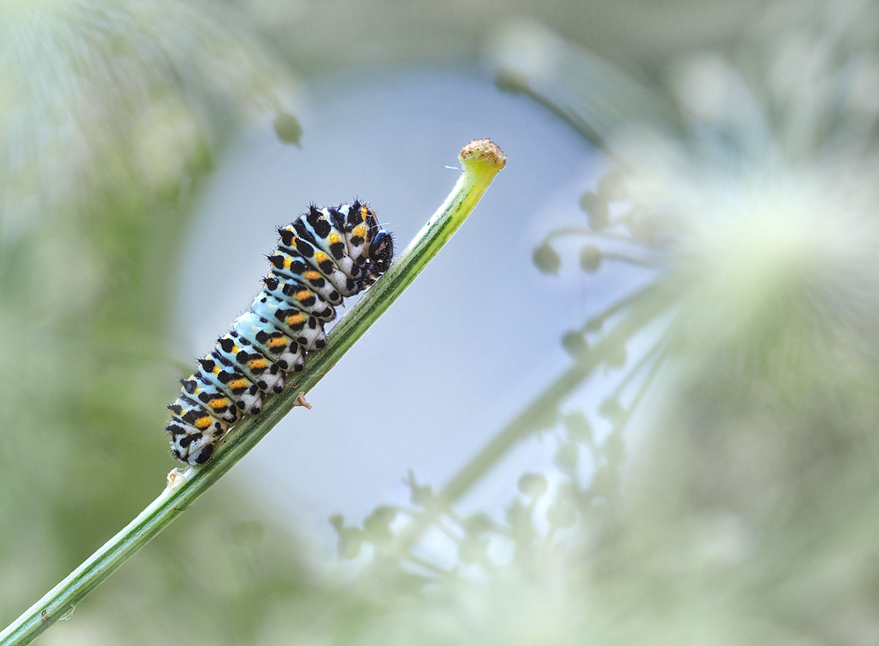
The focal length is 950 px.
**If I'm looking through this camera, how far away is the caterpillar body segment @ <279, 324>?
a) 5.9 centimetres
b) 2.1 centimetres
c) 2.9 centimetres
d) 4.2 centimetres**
a

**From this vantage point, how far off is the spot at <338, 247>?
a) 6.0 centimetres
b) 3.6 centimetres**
a

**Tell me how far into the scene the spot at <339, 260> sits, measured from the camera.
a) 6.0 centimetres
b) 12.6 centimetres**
a

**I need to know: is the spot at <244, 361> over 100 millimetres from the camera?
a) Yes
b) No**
b

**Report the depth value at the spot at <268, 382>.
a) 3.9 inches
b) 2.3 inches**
b

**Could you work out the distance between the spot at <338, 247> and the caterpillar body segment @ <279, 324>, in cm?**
0.6 centimetres.

